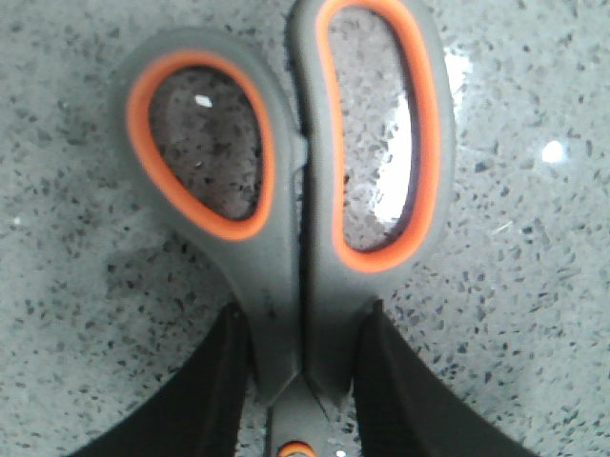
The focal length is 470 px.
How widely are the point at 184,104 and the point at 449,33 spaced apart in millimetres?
66

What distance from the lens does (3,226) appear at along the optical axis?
4.72 inches

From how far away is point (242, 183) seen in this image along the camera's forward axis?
0.119 meters

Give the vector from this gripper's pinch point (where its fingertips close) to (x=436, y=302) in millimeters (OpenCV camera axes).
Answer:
(35, -8, 11)

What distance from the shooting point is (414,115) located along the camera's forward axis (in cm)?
11.7

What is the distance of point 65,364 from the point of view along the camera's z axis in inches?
5.02

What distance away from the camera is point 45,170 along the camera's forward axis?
0.118 meters

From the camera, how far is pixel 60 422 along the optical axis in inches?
5.15

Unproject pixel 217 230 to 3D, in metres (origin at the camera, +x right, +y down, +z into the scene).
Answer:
(-0.020, 0.005, 0.109)

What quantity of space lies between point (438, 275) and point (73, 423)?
10.8cm

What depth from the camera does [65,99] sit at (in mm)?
114

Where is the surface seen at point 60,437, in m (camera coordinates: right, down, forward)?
(-0.068, 0.063, 0.132)

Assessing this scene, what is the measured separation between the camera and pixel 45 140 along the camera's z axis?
0.116 meters

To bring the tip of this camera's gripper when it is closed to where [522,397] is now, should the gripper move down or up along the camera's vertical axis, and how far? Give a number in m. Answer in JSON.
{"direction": "down", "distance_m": 0.020}

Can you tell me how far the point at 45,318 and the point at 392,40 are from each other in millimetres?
114

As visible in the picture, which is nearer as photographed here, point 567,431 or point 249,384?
point 249,384

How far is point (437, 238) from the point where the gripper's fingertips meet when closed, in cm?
4.3

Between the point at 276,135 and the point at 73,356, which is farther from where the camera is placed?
the point at 73,356

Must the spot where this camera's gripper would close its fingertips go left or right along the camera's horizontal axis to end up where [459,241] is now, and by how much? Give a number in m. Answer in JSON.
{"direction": "right", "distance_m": 0.041}

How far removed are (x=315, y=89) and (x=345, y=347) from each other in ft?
0.201

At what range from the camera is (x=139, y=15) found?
4.38 inches

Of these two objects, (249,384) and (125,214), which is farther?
(125,214)

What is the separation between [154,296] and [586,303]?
0.379 feet

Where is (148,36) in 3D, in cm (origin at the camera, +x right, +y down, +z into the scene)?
(-3.7, -4.1, 11.2)

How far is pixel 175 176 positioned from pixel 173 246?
0.060 ft
